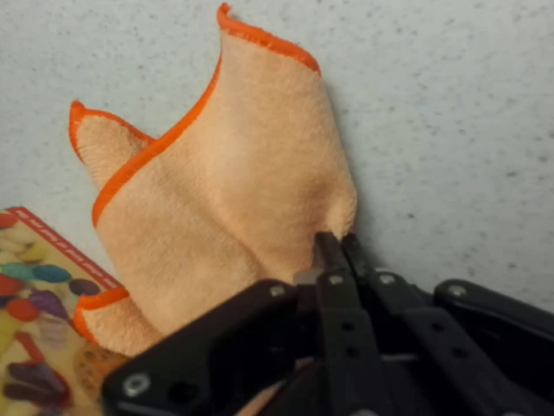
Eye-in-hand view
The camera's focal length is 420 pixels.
[request] Estimate the camera's range to the towel at [230, 202]. Tell me briefly.
[reply] 7.2 inches from the camera.
[request] Estimate the camera's range to the spot at pixel [218, 171]. Tell me briefly.
[reply] 7.3 inches from the camera.
[request] Estimate the camera's range to the spot at pixel [395, 267]. Tell me briefly.
[reply] 6.9 inches from the camera.
[request] Estimate the camera's range to the spot at pixel [337, 295]. Tell me briefly.
[reply] 4.7 inches from the camera.
